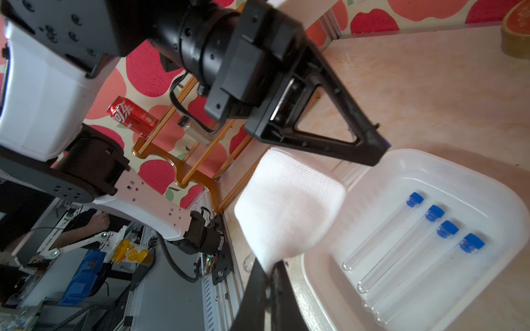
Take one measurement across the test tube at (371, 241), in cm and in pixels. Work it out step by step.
Real size ≈ 16.3 cm
Endpoints: (344, 269), (420, 194)
Size in pixels = √((420 - 344)² + (269 - 194)²) = 107 px
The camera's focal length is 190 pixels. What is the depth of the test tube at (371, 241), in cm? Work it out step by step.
Depth = focal length × real size / size in pixels = 190 × 16.3 / 107 = 28.9 cm
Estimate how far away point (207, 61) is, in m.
0.119
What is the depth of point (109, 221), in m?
1.109
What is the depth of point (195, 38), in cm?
11.8
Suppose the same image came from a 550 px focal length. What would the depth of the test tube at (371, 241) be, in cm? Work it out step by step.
Depth = focal length × real size / size in pixels = 550 × 16.3 / 107 = 83.8 cm
